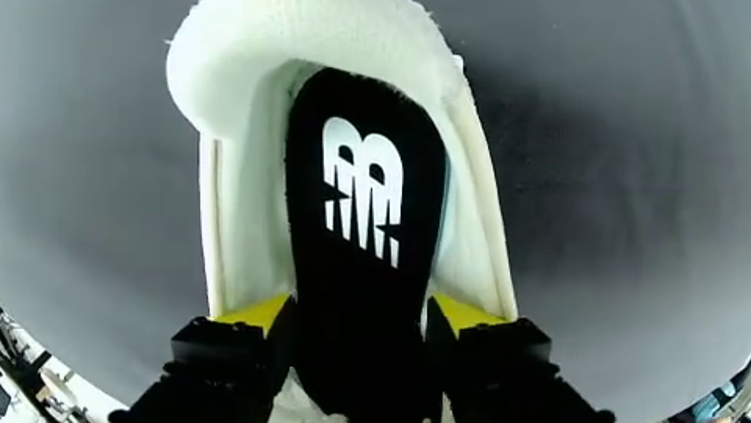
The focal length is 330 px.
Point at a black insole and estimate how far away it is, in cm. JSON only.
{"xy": [365, 151], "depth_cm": 10.6}
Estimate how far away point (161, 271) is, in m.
0.189
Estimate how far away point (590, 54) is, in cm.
13.4
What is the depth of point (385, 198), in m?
0.110
